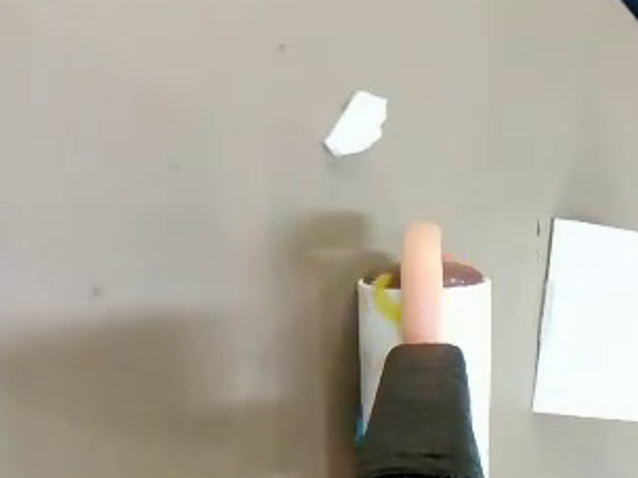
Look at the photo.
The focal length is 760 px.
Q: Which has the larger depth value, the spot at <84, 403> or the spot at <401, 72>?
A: spot at <401, 72>
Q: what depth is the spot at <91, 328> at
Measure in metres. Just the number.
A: 0.188
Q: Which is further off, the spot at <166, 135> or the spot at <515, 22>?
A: spot at <515, 22>
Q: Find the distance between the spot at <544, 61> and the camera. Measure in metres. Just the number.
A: 0.375
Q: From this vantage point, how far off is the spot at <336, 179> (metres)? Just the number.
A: 0.257
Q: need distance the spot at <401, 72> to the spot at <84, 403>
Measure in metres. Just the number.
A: 0.170
